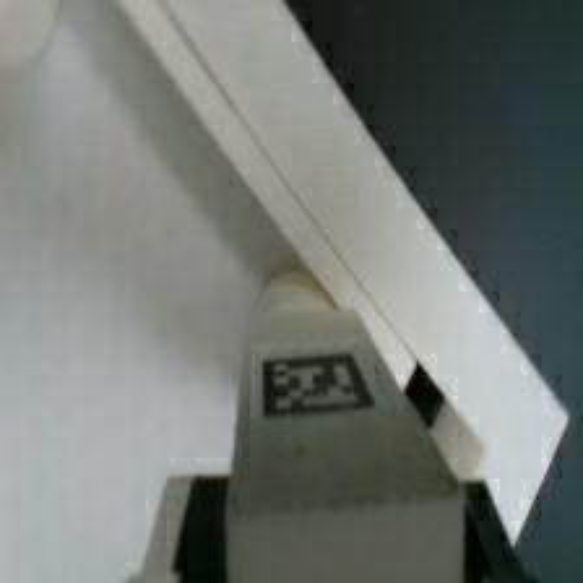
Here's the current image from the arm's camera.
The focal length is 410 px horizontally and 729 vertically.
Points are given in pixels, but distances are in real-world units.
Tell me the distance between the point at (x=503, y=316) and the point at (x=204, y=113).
around 0.116 metres

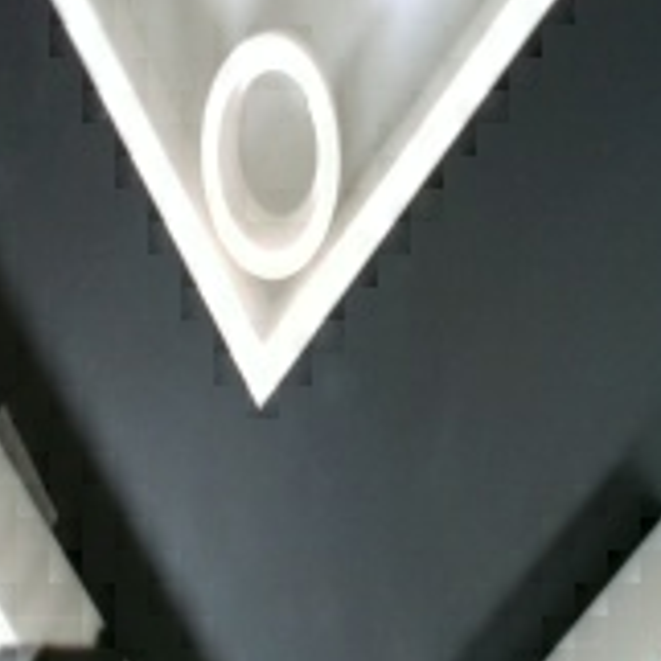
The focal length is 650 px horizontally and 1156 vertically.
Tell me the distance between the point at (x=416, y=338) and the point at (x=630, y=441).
around 0.069 metres

